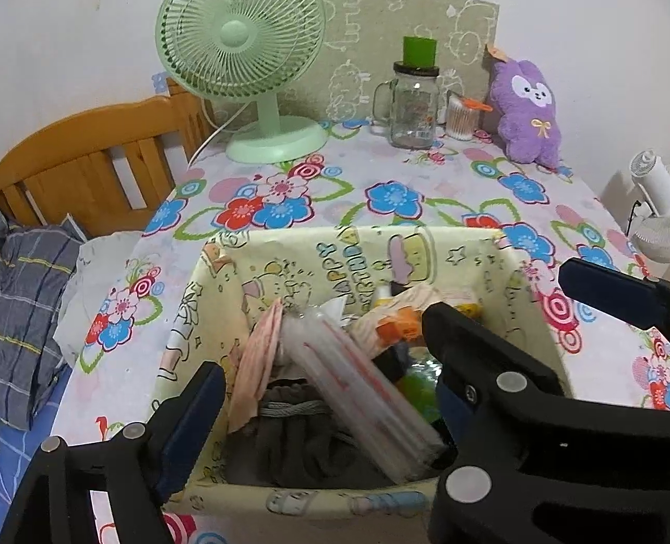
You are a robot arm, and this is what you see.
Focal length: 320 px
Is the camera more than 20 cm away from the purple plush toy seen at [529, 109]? yes
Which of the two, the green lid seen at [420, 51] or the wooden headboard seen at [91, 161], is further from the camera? wooden headboard
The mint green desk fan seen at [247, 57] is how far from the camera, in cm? 31.0
